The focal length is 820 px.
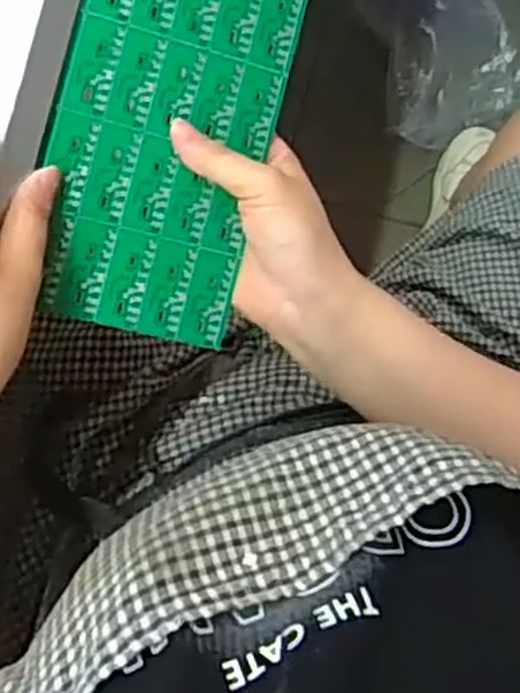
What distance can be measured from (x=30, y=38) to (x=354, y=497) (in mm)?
256

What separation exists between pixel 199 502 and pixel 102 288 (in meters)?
0.14

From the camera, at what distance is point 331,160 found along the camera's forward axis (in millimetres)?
1106

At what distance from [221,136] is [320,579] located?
0.22 metres

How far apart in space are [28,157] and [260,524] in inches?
8.02

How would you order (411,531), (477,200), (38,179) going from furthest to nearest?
(477,200), (38,179), (411,531)

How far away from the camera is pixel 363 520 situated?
29.0 cm

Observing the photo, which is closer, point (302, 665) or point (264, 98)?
point (302, 665)

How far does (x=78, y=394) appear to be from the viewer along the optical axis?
0.53 meters

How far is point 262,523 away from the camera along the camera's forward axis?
30.4 cm

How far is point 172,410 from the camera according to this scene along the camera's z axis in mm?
542

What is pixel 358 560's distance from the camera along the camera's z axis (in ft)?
0.93

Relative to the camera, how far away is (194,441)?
1.643ft

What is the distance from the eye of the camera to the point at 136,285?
40.5 cm

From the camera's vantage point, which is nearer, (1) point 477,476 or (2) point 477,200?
(1) point 477,476

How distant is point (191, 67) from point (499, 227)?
29.4 cm

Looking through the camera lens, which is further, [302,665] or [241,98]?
[241,98]

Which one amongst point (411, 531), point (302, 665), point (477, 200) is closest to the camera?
point (302, 665)

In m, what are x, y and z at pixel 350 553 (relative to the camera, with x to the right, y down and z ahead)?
(0.031, 0.068, 0.282)

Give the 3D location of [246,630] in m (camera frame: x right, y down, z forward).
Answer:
(-0.003, 0.090, 0.277)

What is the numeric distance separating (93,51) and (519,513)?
280mm

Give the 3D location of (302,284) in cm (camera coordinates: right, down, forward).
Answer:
(2.1, -3.1, 38.5)

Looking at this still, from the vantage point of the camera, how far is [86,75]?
386mm
